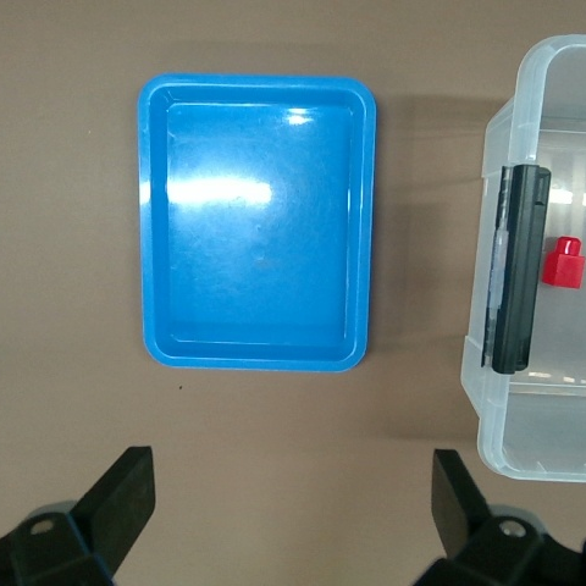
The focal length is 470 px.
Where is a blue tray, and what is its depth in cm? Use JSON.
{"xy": [258, 164], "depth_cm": 55.4}
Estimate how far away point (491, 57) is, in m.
0.535
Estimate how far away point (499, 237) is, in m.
0.410
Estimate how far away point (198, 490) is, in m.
0.621
